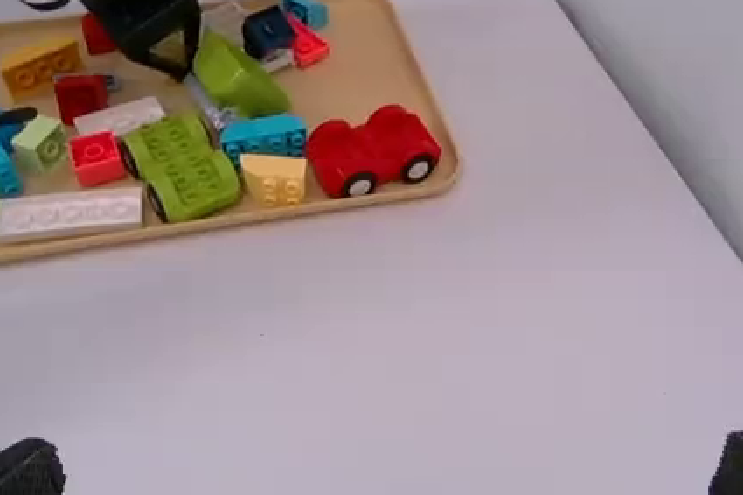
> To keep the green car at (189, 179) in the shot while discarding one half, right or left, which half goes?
right
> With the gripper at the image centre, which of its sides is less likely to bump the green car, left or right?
right
